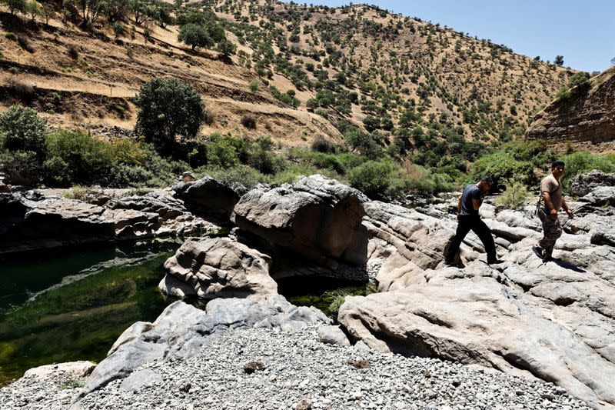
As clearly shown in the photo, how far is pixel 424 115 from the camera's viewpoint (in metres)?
72.2

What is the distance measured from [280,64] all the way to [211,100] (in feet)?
99.9

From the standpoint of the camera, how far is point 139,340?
26.2 ft

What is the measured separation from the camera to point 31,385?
7.43m

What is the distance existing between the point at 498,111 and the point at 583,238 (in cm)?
7165

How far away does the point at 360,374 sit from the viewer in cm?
585

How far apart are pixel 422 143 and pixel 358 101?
1833cm

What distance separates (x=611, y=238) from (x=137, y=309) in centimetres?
1364

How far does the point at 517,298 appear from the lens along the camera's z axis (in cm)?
769

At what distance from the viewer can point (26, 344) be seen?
10094 mm

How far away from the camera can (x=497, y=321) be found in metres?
6.35

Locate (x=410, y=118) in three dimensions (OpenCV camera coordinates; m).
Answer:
(18.91, -16.01, 68.31)

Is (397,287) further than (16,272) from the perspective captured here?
No

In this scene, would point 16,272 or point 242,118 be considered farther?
point 242,118

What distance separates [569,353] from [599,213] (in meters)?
15.4

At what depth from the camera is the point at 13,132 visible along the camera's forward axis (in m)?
23.0

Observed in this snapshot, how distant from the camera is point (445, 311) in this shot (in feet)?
22.3

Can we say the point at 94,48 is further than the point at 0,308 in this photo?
Yes

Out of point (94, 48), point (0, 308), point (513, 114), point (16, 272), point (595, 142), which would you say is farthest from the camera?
point (513, 114)

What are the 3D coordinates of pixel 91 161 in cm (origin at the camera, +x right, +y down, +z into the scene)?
(-1456, -295, 2494)

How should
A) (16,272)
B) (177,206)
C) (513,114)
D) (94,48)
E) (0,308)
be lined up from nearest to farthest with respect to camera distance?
(0,308), (16,272), (177,206), (94,48), (513,114)

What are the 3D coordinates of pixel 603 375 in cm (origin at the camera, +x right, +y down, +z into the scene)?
(416, 238, 520)

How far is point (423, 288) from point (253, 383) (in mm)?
4330
